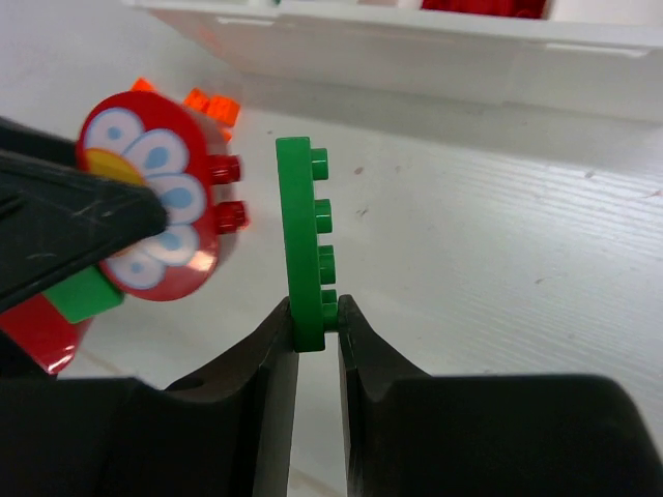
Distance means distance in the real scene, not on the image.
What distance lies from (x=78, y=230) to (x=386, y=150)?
18.4cm

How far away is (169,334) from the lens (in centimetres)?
30.3

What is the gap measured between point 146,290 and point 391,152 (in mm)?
170

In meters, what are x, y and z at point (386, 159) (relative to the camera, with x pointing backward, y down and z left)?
(-0.254, -0.057, -0.033)

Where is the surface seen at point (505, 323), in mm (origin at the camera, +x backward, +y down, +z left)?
(-231, 41, -97)

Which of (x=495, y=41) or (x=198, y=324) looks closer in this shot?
(x=495, y=41)

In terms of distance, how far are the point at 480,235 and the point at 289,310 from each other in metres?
0.15

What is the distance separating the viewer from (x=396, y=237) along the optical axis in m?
0.25

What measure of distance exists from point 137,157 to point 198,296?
0.19 m

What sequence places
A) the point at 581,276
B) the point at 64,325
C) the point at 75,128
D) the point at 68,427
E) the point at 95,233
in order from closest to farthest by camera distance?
the point at 68,427 → the point at 95,233 → the point at 64,325 → the point at 581,276 → the point at 75,128

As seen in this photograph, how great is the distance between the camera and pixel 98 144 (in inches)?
4.78

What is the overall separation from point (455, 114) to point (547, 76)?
0.221ft

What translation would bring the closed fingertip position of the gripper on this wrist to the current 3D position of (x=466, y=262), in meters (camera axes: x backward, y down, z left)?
(-0.089, -0.013, -0.083)

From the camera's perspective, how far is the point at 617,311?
0.700 feet

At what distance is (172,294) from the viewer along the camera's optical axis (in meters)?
0.14

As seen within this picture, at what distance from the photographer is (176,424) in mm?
41

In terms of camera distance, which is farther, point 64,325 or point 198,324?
point 198,324

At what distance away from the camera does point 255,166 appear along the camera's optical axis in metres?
0.28

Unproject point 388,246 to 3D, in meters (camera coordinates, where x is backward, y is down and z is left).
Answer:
(-0.253, -0.003, -0.034)

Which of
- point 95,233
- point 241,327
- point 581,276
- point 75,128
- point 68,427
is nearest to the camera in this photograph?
point 68,427

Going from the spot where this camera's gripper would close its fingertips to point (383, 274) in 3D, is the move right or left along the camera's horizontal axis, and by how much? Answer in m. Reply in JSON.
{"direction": "right", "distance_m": 0.036}

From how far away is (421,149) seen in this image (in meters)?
0.25

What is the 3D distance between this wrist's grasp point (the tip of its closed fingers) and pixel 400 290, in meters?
0.11

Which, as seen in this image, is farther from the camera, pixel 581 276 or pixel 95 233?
pixel 581 276

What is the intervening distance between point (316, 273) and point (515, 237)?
0.509 feet

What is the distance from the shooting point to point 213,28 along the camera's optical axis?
0.21 metres

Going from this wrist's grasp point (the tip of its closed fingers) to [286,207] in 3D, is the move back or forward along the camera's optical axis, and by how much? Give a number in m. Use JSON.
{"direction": "back", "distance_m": 0.034}
